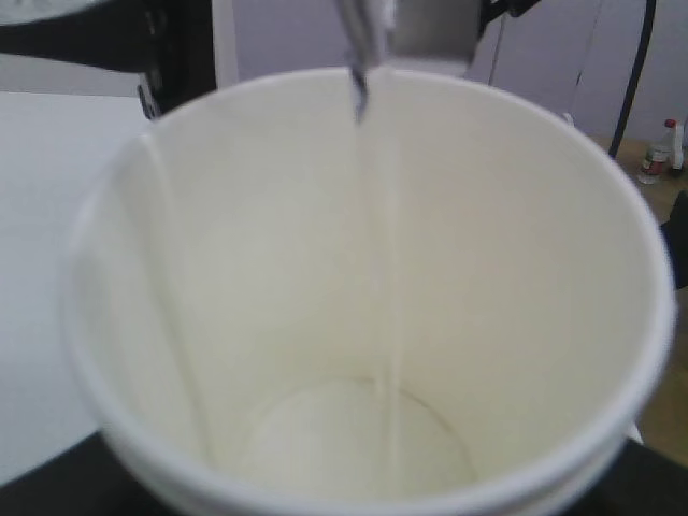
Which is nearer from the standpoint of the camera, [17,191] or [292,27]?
[17,191]

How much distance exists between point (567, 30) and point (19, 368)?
1.358 meters

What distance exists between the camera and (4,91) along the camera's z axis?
0.549 metres

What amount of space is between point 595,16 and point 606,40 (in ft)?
0.226

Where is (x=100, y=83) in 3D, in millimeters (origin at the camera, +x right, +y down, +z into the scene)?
(-263, -170, 577)

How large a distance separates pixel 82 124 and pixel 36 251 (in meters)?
0.189

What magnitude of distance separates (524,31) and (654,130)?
1.737 ft

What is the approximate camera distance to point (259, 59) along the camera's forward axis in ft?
4.381

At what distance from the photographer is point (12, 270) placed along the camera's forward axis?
0.326m

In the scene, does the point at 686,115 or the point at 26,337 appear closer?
the point at 26,337

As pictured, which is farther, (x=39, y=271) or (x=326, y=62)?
(x=326, y=62)

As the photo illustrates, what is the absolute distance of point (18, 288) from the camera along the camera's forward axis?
313 mm

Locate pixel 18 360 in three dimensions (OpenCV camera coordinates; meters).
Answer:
(-0.166, 0.061, 0.272)

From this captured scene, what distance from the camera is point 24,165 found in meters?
0.427

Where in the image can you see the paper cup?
[355,323]

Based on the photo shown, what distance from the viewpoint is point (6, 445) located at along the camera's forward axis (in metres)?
0.233

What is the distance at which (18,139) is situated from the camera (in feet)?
1.516

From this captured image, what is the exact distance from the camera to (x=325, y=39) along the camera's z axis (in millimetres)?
1300
